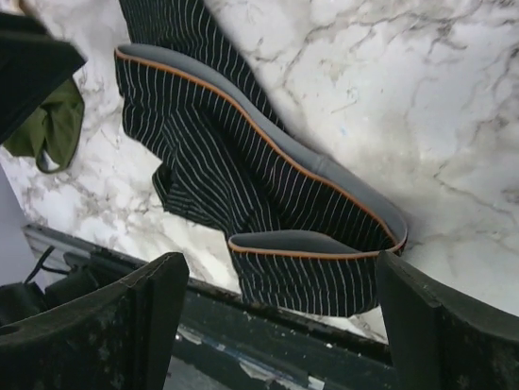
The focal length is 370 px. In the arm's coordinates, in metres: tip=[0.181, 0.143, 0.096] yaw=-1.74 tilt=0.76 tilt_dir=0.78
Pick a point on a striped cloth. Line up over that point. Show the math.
Striped cloth: pixel (224, 177)
Where the gripper would land: (371, 194)
Offset right in the image ≈ -0.082 m
Offset up in the image ≈ 0.002 m
Image right, in the arm's axes = (cos(yaw), sin(yaw)) = (cos(-1.74), sin(-1.74)) = (-0.168, -0.986)
Image up, in the arm's axes = (-sin(yaw), cos(yaw)) = (0.986, -0.168)
Move = offset right × image right + offset up × image up = -0.082 × (-0.168, -0.986) + 0.002 × (0.986, -0.168) = (0.016, 0.081) m
New position = tip + move = (0.181, 0.143) + (0.016, 0.081) = (0.197, 0.224) m
Length of the move = √(0.016² + 0.081²) = 0.083 m
Already lined up (within 0.02 m)? 0.083 ≥ 0.02, so no
